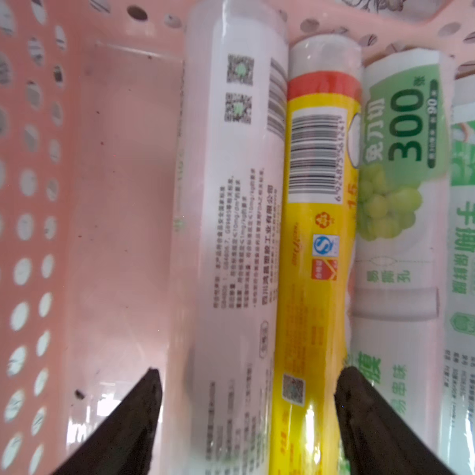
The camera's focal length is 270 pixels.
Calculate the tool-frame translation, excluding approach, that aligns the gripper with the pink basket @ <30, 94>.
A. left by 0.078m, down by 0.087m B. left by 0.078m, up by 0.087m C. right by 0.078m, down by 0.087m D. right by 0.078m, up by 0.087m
B
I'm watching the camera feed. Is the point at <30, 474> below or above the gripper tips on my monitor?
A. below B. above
A
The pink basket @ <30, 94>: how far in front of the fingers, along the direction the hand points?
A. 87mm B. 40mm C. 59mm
B
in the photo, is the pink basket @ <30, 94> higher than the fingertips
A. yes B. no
A
